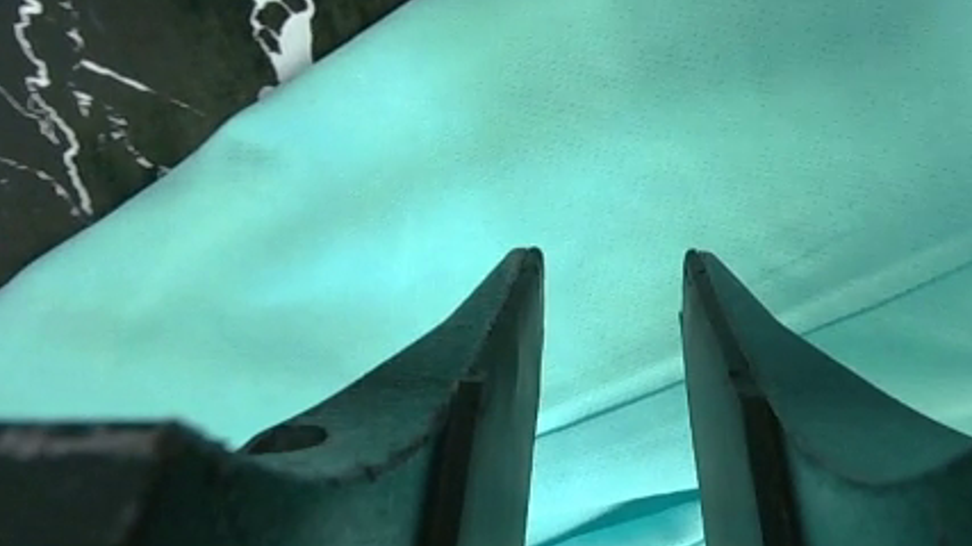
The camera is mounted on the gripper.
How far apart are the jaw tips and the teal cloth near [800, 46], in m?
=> about 0.067 meters
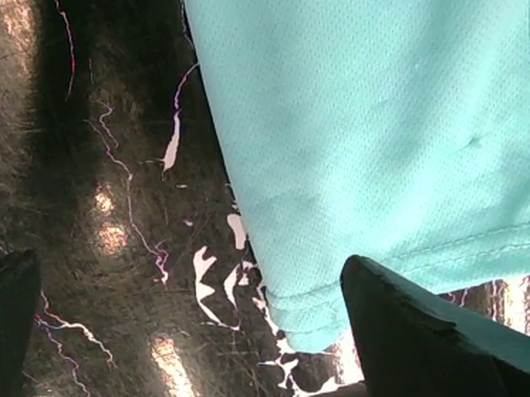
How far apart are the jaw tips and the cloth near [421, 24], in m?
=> about 0.094 meters
